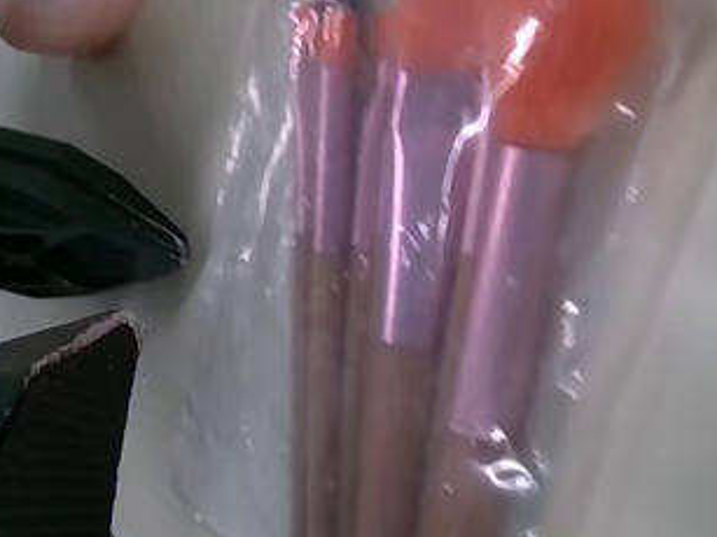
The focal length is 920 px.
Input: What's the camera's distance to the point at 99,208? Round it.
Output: about 0.18 m
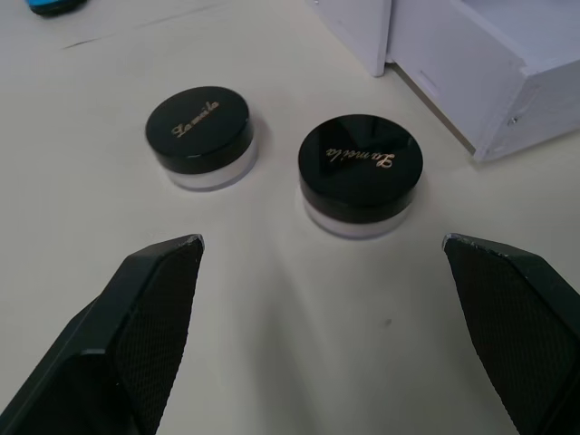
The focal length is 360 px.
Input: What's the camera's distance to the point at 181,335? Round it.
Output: about 0.08 m
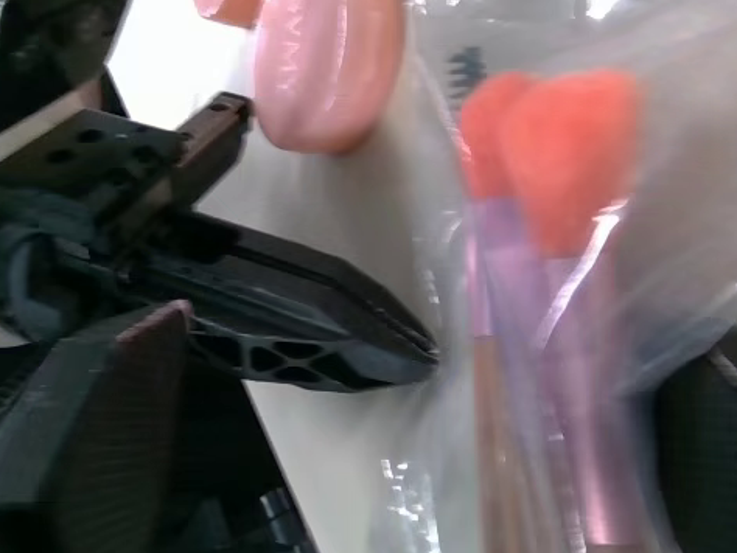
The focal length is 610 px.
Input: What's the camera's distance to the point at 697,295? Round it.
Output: about 0.08 m
